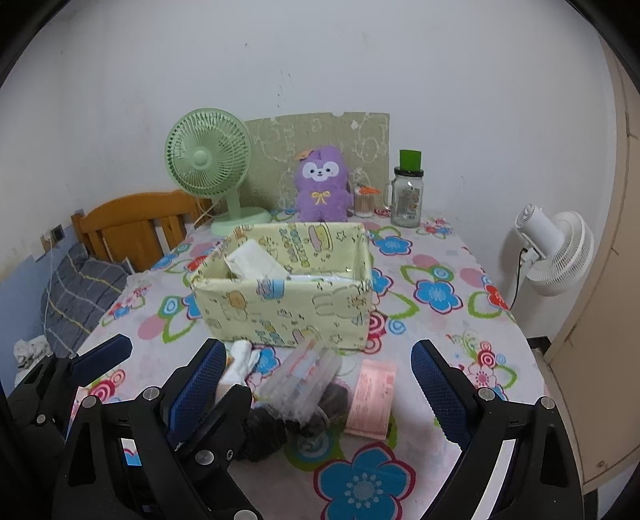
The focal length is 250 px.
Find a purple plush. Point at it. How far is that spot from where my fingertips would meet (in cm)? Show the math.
Where the fingertips would meet: pixel (320, 342), depth ~ 12.9 cm
Purple plush: pixel (322, 185), depth ~ 56.5 cm
Forward = object depth - fingertip depth = 56.5 - 12.9 = 43.6 cm
Right of the fingertips ~ 0.9 cm
Down from the fingertips ~ -24.8 cm
Straight-line distance = sqrt(forward**2 + right**2 + down**2) = sqrt(43.6**2 + 0.9**2 + (-24.8)**2) = 50.2 cm
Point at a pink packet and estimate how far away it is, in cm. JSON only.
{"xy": [371, 400], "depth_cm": 21.3}
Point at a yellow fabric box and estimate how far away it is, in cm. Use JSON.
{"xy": [284, 303], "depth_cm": 24.4}
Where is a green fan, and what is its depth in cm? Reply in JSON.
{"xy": [210, 159], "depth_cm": 44.6}
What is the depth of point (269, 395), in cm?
17.4
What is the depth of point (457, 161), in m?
0.576
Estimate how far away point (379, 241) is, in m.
0.509
